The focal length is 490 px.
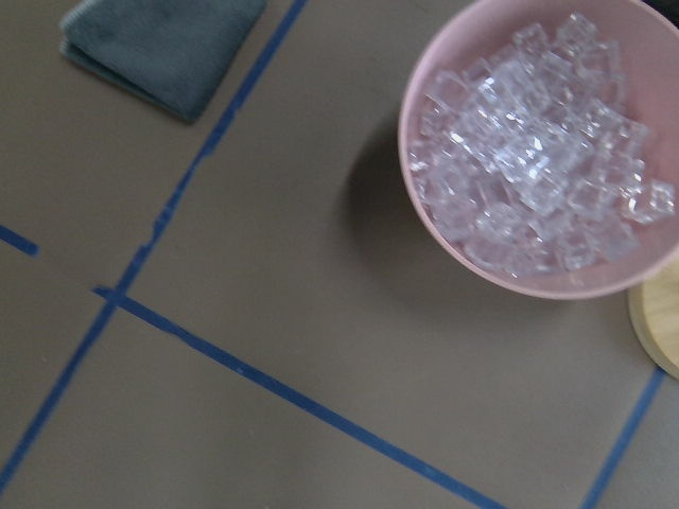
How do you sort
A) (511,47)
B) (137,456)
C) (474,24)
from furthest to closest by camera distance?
1. (137,456)
2. (511,47)
3. (474,24)

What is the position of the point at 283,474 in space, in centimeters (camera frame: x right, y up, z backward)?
(-4.3, -16.9, -37.4)

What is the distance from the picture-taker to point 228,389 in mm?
377

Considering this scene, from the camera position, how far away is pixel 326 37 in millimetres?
398

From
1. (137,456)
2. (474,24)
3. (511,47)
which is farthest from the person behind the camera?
(137,456)

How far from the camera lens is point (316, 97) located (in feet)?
1.293

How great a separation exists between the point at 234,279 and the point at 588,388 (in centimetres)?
28.9

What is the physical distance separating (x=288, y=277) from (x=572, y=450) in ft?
0.849

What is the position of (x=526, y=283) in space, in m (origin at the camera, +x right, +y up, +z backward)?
(0.118, -0.019, -0.311)

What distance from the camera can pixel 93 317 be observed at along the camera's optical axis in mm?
378

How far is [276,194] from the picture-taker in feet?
1.272

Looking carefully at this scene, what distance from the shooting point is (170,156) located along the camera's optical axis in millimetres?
388

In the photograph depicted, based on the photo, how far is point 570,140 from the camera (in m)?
0.343

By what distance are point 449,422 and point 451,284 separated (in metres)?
0.107

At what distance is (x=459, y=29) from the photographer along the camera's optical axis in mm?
313

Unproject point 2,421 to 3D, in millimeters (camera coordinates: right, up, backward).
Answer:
(-258, -129, -372)

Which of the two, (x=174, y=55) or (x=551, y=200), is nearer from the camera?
(x=551, y=200)

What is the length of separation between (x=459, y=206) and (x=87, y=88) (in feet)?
1.000

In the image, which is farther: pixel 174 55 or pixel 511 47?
pixel 174 55

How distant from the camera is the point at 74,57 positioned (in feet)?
1.261

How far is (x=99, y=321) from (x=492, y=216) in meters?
0.304

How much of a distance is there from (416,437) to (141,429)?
210 millimetres

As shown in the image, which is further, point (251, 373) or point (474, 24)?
point (251, 373)
